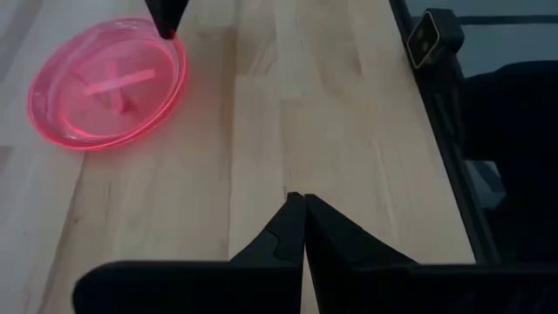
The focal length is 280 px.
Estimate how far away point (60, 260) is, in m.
0.220
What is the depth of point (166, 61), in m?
0.313
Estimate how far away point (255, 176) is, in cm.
26.0
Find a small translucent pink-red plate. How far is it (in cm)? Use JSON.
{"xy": [109, 84], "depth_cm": 29.6}
